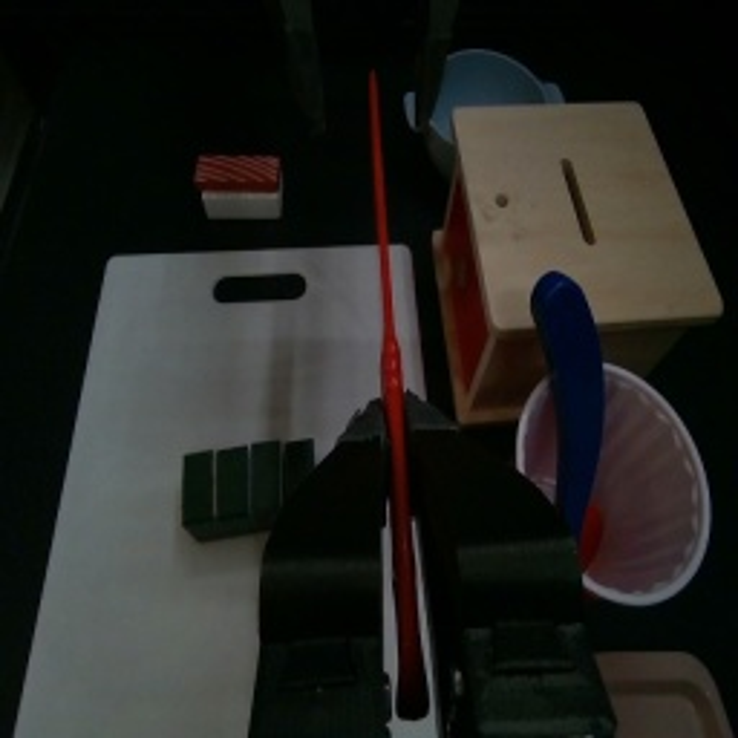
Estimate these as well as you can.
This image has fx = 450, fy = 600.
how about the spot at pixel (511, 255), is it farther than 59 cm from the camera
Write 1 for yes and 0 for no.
0
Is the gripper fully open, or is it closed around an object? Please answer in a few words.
Closed around an object.
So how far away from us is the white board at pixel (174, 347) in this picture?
37.4 cm
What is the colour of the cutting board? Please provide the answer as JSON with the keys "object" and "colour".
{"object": "cutting board", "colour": "white"}
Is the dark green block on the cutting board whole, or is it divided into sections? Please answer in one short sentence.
The dark green block is divided into sections.
